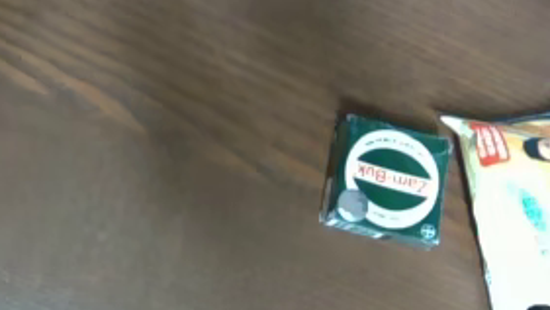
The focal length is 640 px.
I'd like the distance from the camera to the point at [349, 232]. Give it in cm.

Depth: 38.5 centimetres.

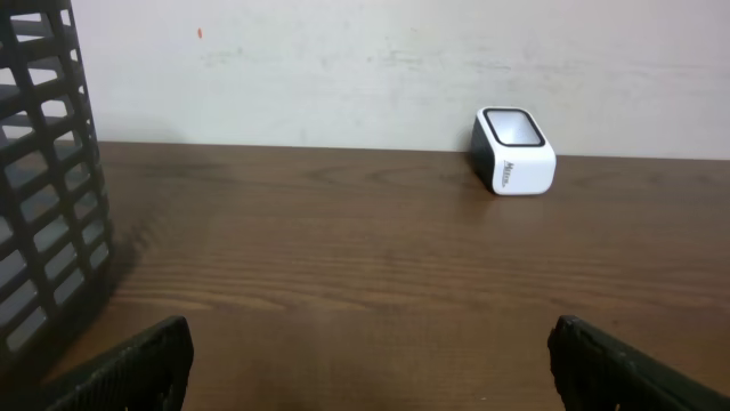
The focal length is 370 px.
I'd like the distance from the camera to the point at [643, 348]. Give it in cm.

Depth: 29.7 centimetres.

